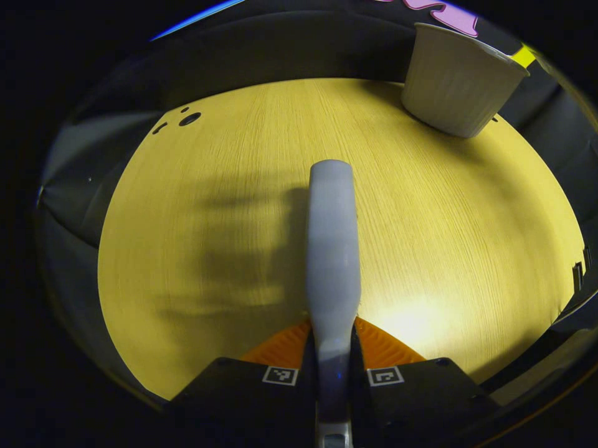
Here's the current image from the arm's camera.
In this photo, of the point at (253,358) and the yellow wood-grain tabletop @ (466,236), the more distant one is the yellow wood-grain tabletop @ (466,236).
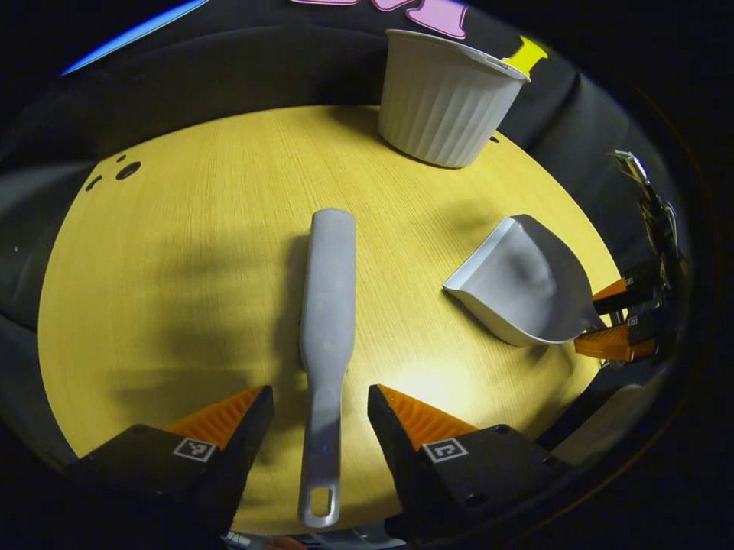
In this photo, of the desk @ (177,305) and the point at (201,405), the more distant one is the desk @ (177,305).
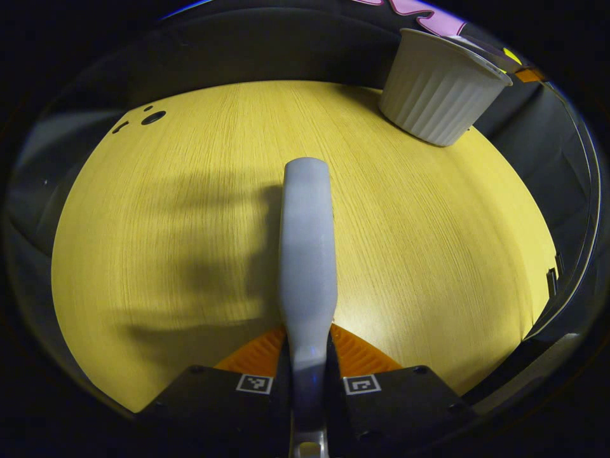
In this photo, of the yellow wood-grain desktop @ (189,222) and the pale grey broom @ (306,254), the more distant one is the yellow wood-grain desktop.
